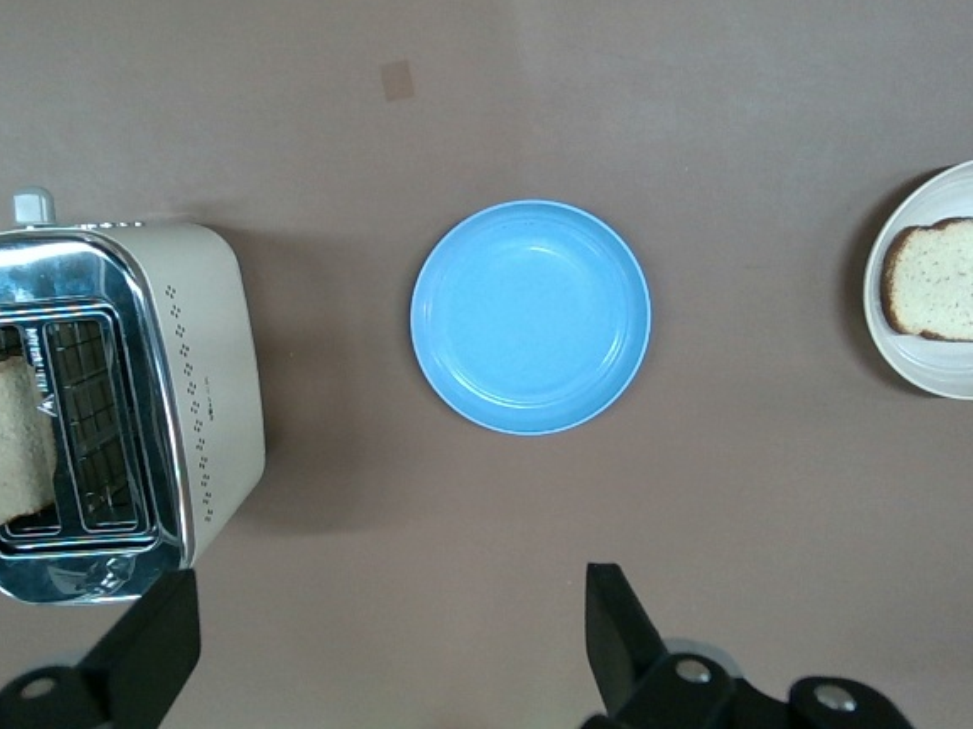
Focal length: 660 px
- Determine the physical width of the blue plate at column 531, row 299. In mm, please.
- 198 millimeters
